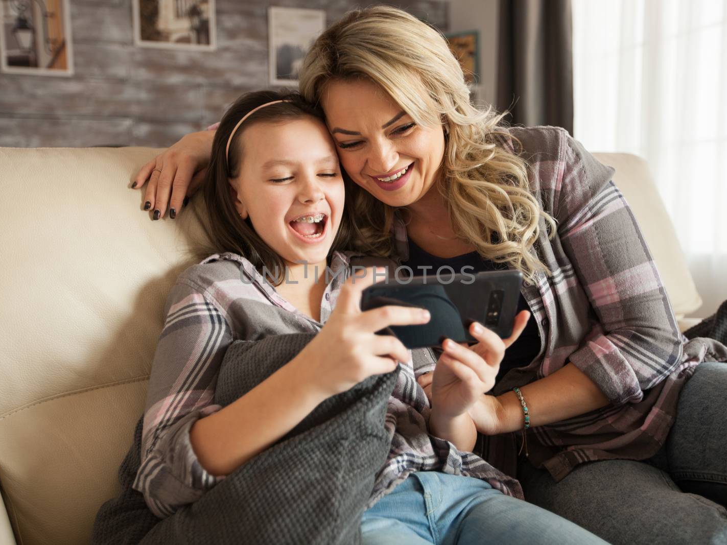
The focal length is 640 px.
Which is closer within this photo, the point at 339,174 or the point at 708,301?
the point at 339,174

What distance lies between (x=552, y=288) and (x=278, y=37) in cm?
334

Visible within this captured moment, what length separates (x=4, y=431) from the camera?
1.03 metres

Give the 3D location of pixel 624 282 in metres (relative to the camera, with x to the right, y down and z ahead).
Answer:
(0.48, 0.02, 1.18)

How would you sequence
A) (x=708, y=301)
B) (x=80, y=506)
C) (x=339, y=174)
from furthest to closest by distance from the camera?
1. (x=708, y=301)
2. (x=339, y=174)
3. (x=80, y=506)

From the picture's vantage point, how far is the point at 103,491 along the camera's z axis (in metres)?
1.06

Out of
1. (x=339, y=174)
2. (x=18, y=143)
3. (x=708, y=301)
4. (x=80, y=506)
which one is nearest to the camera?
(x=80, y=506)

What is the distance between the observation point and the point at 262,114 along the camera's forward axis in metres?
1.20

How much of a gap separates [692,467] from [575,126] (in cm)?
249

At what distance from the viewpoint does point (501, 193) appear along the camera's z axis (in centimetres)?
119

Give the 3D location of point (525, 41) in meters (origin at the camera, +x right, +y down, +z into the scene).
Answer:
(0.81, -1.16, 3.22)

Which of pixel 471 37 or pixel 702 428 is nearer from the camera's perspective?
pixel 702 428

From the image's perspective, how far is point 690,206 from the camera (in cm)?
272

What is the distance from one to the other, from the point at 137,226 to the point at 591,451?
94 cm

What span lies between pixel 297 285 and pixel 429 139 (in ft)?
1.25

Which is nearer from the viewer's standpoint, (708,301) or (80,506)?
(80,506)

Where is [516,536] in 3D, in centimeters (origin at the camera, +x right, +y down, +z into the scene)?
(21, 37, 90)

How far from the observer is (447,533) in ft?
3.20

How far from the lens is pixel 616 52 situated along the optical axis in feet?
10.0

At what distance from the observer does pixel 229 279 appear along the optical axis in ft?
3.61

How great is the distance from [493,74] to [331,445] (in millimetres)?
3715

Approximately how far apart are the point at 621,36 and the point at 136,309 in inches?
107

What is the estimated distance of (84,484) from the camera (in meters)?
1.05
